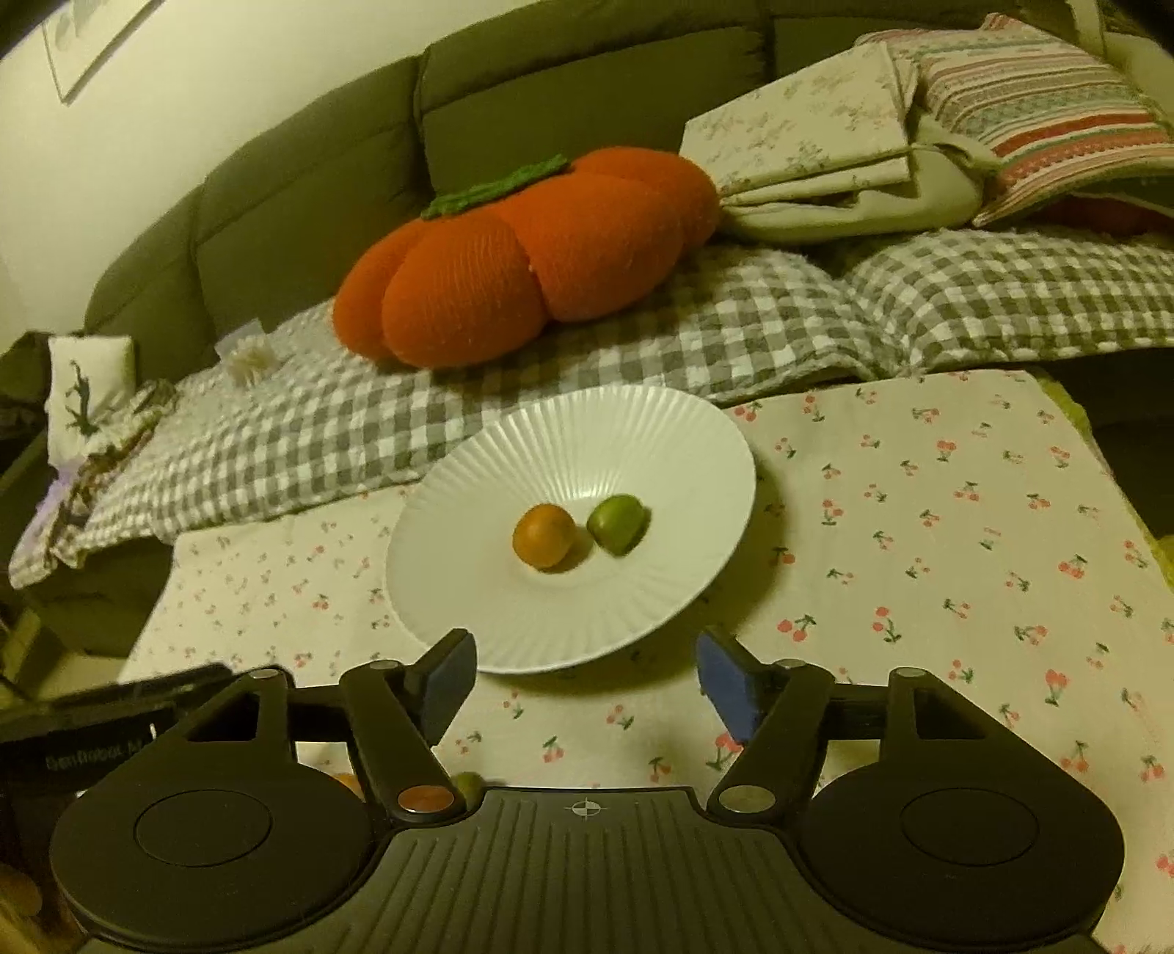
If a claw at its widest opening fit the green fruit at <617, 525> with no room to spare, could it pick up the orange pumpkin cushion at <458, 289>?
No
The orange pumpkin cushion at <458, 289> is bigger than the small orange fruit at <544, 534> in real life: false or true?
True
